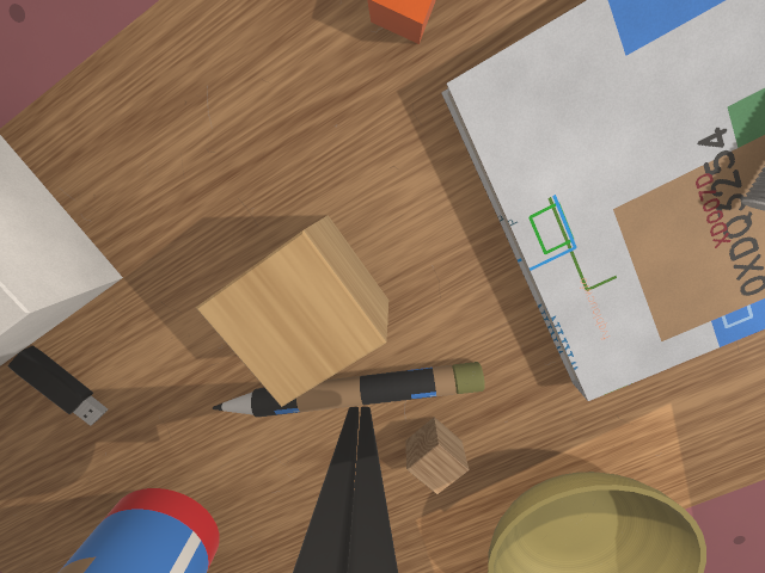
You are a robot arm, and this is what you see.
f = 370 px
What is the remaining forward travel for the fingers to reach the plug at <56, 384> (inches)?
Roughly 1.0 inches.
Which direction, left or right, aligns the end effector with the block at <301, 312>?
left
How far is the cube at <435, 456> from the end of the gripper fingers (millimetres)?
Approximately 47 millimetres.
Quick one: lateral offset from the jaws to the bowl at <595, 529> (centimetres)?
Maybe 13.7 centimetres right.
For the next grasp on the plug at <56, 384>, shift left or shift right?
That's left.
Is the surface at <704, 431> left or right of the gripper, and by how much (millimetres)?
Around 187 millimetres right.
